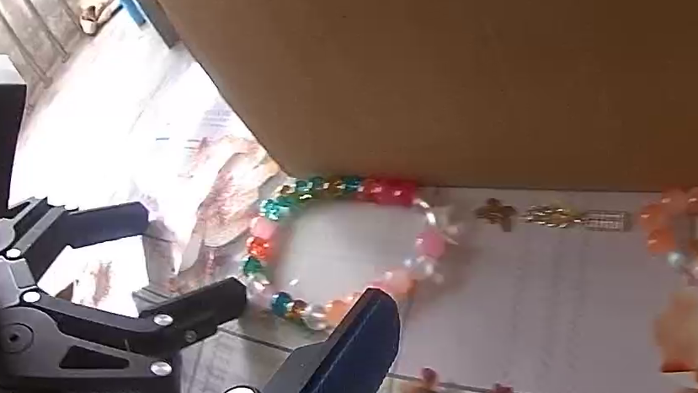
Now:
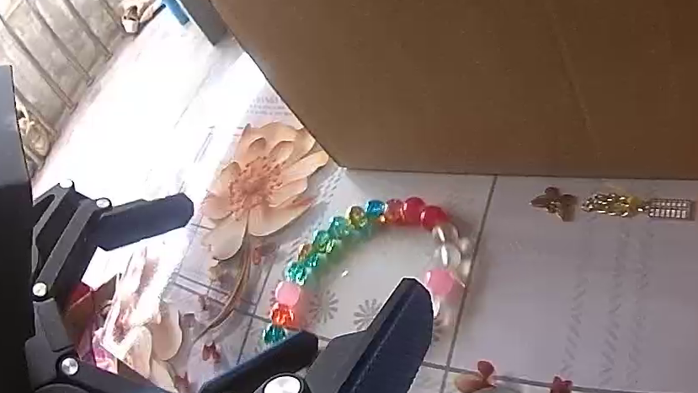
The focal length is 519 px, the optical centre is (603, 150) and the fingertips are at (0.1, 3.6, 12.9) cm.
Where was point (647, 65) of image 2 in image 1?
[579, 82]
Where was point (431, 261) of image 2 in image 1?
[375, 270]
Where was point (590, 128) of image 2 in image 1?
[527, 142]
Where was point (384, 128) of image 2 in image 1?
[330, 142]
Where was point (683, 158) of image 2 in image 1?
[615, 171]
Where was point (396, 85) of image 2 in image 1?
[339, 100]
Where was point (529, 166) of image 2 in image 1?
[468, 178]
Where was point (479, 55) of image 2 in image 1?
[418, 72]
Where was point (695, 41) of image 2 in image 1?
[626, 60]
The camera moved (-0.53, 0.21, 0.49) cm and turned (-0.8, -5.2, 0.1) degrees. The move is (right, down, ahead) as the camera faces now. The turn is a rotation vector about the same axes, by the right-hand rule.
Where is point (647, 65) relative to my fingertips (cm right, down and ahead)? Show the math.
Match in image 1: (579, 82)
Lens distortion: small
With the camera's turn undone = (579, 82) rotated by (0.8, 5.2, -0.1) degrees = (626, 75)
Parallax in x = 626 - 647 = -21 px
Pixels from centre = 626 - 603 = 23 px
Depth = (focal length * move right - pixels from centre * move ahead) / parallax = (519 * (-0.53) - 23 * 0.49) / (-21) = (-275.07 - 11.27) / (-21) = -286.34 / (-21) = 13.6 cm
Right of the camera = (x - centre x) * depth / focal length = (647 - 603) * 13.6 / 519 = 1.2 cm
Down from the camera = (y - centre y) * depth / focal length = (65 - 150) * 13.6 / 519 = -2.2 cm
From the fingertips = (right, down, depth) - fingertips = (1.2, -2.2, 13.6) - (0.1, 3.6, 12.9) = (1.1, -5.8, 0.7) cm
Would the fingertips close on that exact spot? no
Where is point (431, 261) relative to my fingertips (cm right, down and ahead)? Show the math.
Match in image 1: (375, 270)
Lens distortion: too large to triangulate
Depth ~ 18.3 cm
Right of the camera ~ -6.4 cm
Down from the camera ~ 4.2 cm
From the fingertips = (right, down, depth) - fingertips = (-6.4, 4.2, 18.3) - (0.1, 3.6, 12.9) = (-6.5, 0.6, 5.4) cm
Would the fingertips close on that exact spot? no
